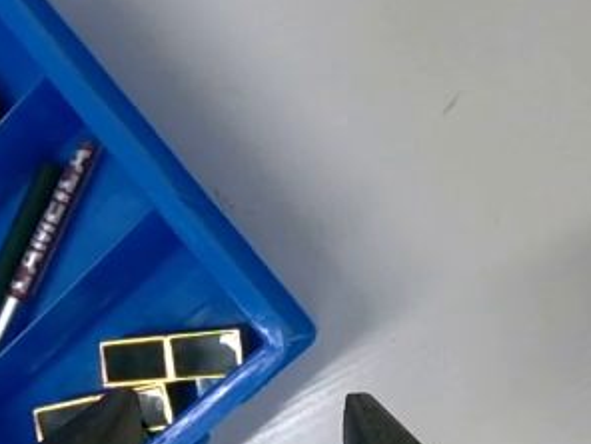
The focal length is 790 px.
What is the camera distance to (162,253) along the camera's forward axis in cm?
39.3

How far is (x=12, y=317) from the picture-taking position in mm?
406

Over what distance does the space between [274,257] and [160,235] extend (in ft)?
0.189

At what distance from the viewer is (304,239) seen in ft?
1.282

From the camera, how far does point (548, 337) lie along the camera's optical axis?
0.361 metres

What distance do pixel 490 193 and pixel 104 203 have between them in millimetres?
194

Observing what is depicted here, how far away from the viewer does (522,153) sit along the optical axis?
1.221ft

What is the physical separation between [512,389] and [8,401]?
10.17 inches

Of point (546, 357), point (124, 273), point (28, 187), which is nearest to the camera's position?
point (546, 357)

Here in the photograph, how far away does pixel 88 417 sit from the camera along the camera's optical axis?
12.4 cm

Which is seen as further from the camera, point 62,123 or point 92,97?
point 62,123

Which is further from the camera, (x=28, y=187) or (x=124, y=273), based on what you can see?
(x=28, y=187)

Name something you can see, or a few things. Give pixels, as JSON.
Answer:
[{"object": "blue tray", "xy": [192, 195]}]

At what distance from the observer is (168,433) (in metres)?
0.311

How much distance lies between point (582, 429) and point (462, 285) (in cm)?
8.5

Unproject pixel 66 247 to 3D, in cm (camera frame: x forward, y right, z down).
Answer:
(41.3, -12.2, 1.4)

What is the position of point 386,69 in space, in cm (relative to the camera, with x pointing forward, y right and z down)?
(39.0, 4.3, -7.3)

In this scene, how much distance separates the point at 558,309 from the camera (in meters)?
0.361
